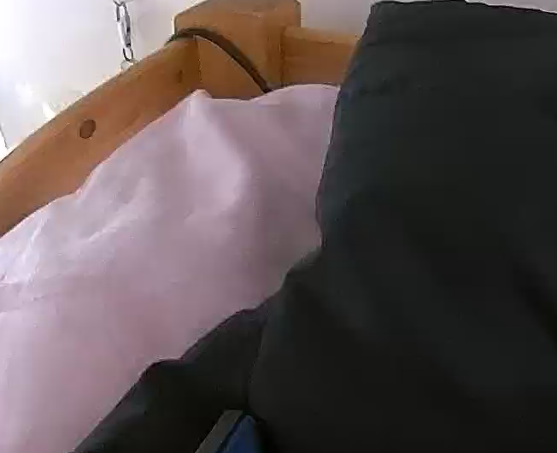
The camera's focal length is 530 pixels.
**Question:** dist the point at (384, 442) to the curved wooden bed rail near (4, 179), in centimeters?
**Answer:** 30.3

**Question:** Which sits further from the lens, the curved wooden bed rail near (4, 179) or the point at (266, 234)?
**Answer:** curved wooden bed rail near (4, 179)

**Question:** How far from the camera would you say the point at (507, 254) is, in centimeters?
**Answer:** 10.8

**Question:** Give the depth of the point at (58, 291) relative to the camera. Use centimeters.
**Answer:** 17.5

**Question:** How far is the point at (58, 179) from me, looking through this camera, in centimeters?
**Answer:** 34.0

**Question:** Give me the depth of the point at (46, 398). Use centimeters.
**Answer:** 13.7

